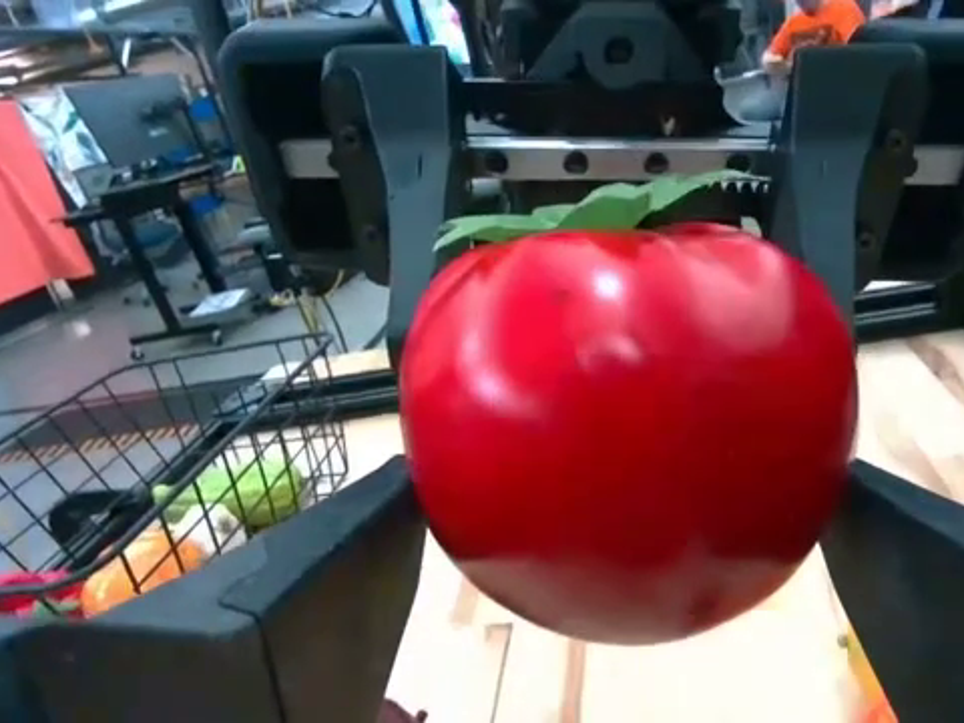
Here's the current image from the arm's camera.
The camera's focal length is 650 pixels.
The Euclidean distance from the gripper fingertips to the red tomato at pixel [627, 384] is 4.1 centimeters.
